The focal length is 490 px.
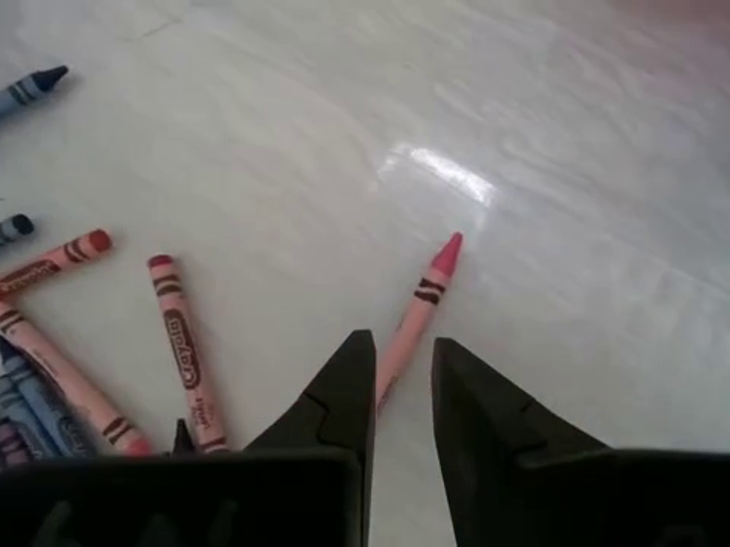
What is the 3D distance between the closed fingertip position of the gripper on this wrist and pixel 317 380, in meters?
0.03

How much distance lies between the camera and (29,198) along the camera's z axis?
0.21 metres

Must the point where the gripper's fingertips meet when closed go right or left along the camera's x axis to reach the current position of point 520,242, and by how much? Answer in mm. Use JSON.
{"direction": "right", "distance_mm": 44}

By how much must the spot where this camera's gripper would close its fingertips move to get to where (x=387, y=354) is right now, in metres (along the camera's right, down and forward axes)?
(-0.001, 0.008, 0.056)

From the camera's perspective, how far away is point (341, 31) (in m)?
0.19

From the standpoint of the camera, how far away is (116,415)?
0.595 feet

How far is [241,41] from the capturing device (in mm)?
195

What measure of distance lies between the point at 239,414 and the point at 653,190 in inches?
6.34

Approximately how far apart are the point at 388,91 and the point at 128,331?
0.14m

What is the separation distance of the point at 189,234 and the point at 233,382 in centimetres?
6.0

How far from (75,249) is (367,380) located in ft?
0.50

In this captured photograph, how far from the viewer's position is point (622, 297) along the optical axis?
0.16 metres

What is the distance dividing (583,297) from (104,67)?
0.695ft

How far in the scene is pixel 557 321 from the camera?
0.16 metres

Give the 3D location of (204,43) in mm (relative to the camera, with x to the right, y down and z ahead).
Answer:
(-66, -94, 199)

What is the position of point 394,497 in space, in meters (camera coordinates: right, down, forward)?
(0.010, 0.076, 0.166)

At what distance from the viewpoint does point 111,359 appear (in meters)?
0.19

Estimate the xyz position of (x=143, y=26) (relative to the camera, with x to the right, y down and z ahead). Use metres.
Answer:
(-0.094, -0.105, 0.205)

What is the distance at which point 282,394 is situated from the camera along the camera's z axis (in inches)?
7.01

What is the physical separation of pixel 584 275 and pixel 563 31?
85 mm

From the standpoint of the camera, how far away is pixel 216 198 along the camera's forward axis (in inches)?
7.52

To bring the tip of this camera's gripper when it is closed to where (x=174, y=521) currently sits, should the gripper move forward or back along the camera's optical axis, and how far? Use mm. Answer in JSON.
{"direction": "back", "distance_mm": 73}
